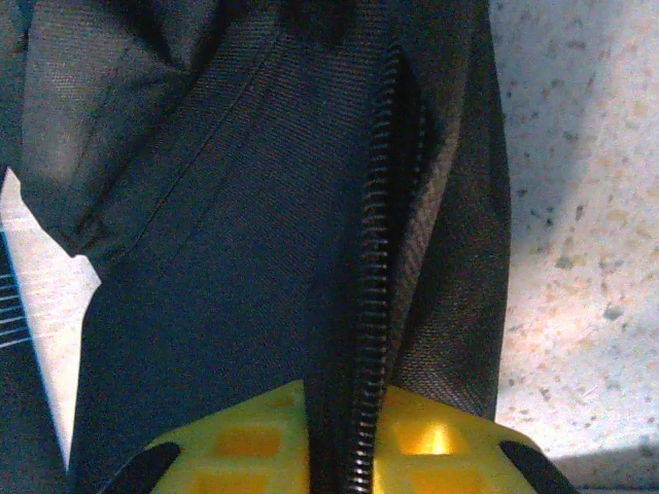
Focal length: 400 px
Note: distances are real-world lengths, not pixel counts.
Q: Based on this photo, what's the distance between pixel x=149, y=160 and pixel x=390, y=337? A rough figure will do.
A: Straight line: 18 centimeters.
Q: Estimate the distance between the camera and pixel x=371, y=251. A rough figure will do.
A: Maybe 7 centimeters.
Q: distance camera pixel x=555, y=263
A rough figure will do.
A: About 11 centimeters.
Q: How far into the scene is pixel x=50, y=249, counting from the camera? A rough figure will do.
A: It's about 47 centimeters away.
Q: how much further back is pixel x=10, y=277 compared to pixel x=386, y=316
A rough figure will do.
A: Roughly 59 centimeters.
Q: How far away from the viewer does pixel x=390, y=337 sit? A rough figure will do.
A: It's roughly 7 centimeters from the lens.
